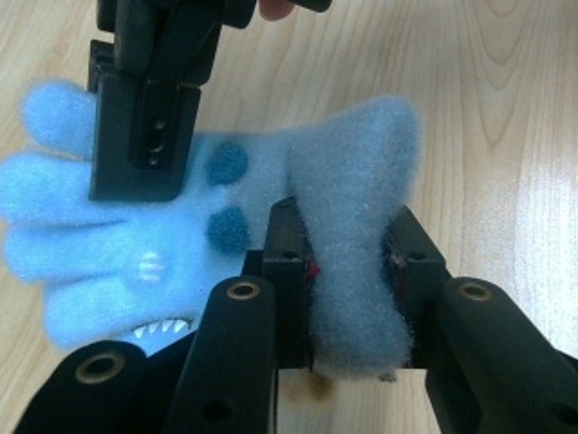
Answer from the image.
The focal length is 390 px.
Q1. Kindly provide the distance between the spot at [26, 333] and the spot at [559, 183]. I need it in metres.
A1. 0.258

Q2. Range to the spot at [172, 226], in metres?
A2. 0.115

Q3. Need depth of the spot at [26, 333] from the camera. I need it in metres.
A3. 0.200

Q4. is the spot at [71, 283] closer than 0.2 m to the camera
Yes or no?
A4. yes

